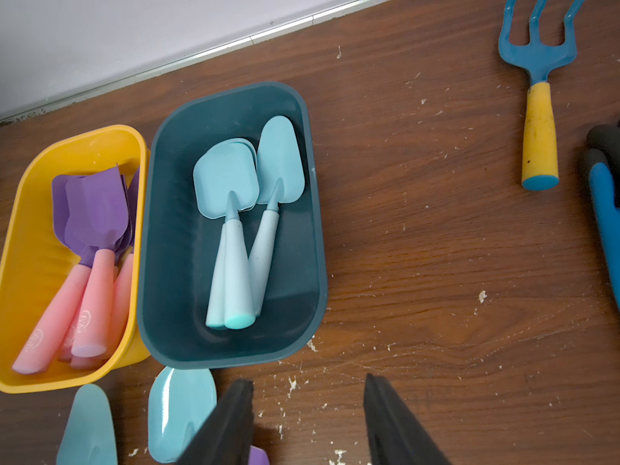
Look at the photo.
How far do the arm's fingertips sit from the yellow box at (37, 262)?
14.9 inches

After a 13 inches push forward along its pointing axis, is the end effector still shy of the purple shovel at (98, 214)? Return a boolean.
false

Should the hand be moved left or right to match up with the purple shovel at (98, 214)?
left

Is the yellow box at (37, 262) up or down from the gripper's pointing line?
down

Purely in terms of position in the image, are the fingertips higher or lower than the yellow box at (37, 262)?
lower

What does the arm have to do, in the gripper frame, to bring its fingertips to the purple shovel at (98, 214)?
left: 9.7 inches; down: 1.2 inches; forward: 9.4 inches

